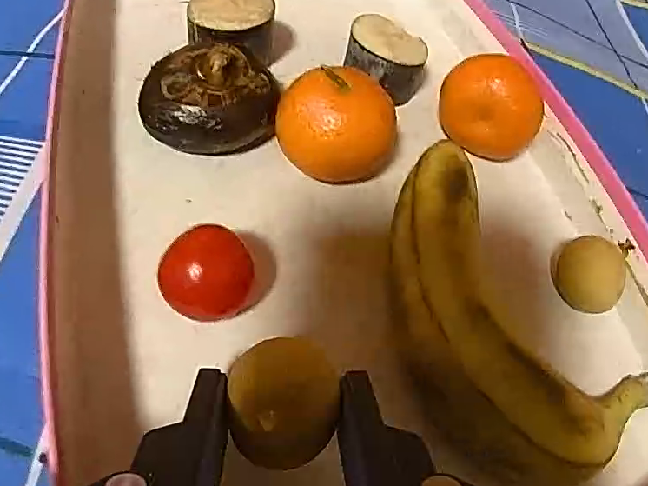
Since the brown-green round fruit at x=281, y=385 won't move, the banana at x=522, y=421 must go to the left in the image to meet it.
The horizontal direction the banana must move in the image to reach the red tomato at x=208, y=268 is left.
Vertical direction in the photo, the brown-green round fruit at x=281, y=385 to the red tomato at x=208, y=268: up.
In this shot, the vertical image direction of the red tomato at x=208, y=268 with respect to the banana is up.
